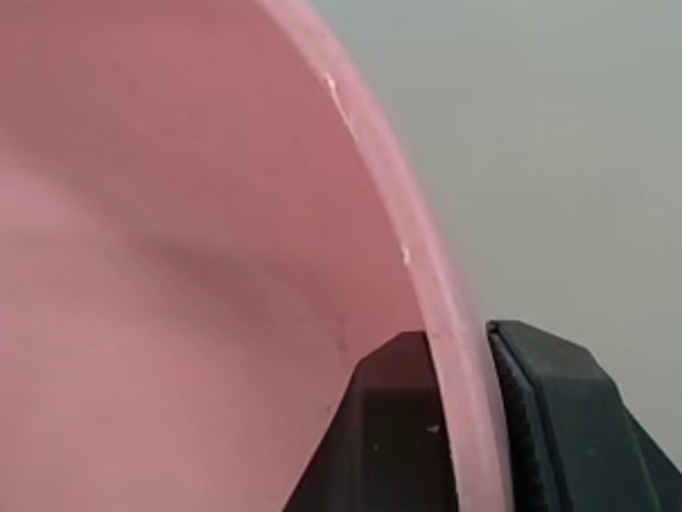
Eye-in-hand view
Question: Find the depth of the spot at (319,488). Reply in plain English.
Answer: Roughly 6.6 centimetres.

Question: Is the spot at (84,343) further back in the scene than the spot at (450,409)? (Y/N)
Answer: Y.

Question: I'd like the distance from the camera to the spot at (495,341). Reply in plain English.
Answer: About 7.7 centimetres.

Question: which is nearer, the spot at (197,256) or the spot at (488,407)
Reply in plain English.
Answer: The spot at (488,407), by the look of it.

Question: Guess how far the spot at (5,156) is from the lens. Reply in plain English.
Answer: About 13.7 centimetres.

